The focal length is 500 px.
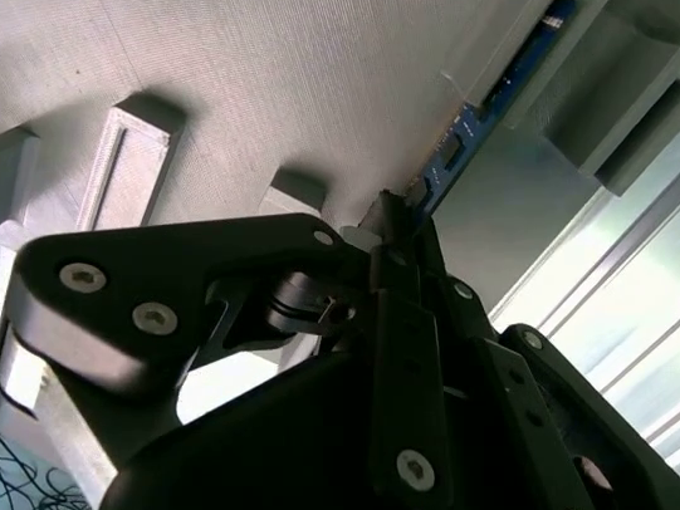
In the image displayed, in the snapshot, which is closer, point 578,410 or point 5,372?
point 5,372

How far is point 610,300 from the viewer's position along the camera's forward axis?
0.179 metres

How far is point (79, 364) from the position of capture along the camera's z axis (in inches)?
2.85

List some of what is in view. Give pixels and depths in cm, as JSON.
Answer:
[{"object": "grey fixture plate", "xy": [277, 65], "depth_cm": 13.9}, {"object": "slotted block", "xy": [500, 38], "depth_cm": 11.4}, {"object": "ribbed aluminium table", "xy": [665, 304], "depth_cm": 17.8}]

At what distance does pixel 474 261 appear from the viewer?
6.61 inches

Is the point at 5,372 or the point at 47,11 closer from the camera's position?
the point at 5,372

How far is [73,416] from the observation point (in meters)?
0.070

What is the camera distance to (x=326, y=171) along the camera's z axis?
0.154 meters

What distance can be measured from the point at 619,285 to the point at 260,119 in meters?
0.137

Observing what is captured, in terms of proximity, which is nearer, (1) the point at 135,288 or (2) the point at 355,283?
(1) the point at 135,288

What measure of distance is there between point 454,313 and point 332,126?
6.7cm

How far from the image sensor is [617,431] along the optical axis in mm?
96

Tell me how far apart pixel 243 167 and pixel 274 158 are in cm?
1.0

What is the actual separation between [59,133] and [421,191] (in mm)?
111

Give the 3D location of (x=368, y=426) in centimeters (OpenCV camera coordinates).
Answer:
(0.4, 2.5, 7.1)

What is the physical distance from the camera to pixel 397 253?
12.3 centimetres

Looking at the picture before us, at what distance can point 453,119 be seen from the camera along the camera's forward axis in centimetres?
14.3

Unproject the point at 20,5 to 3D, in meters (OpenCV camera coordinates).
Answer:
(-0.085, -0.067, 0.137)
